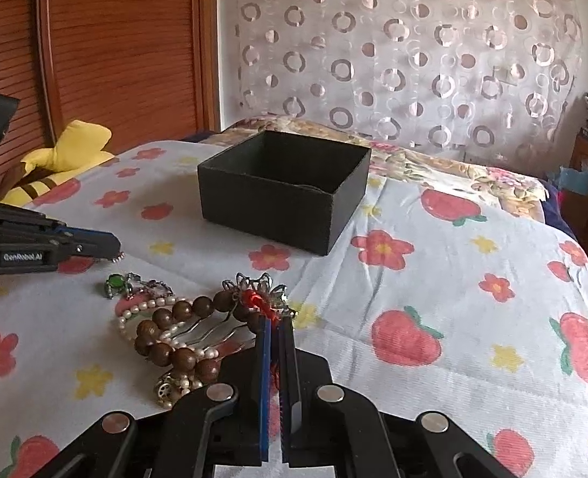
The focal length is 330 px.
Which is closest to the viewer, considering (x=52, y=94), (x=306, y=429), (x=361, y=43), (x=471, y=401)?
(x=306, y=429)

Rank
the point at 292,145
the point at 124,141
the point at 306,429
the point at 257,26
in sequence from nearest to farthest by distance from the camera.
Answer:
the point at 306,429 < the point at 292,145 < the point at 124,141 < the point at 257,26

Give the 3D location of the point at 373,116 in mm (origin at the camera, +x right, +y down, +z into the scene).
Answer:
(517, -782, 1993)

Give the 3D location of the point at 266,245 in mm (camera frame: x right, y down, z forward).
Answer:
(-23, 6, 282)

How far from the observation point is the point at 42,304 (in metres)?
0.205

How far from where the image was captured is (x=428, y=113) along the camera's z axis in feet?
6.044

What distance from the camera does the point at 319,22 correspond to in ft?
5.828

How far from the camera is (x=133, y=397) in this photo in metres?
0.155

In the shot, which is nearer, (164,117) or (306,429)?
(306,429)

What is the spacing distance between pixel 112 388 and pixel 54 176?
686 mm

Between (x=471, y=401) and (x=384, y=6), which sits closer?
(x=471, y=401)

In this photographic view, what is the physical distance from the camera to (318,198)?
24.5cm

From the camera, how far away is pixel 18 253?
13.5 cm

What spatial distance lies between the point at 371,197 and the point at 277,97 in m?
2.028

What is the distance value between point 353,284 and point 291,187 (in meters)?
0.087

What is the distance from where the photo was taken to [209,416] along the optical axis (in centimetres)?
6.7

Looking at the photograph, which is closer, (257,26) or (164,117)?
(164,117)

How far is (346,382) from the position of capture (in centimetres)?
17.4

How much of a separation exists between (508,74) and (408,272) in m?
1.988

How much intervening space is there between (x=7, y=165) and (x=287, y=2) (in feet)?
6.223

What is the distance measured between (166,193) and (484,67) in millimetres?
1994

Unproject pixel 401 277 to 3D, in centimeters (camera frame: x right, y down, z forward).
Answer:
(8.5, 3.0, 25.2)

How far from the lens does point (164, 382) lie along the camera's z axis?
0.158 meters
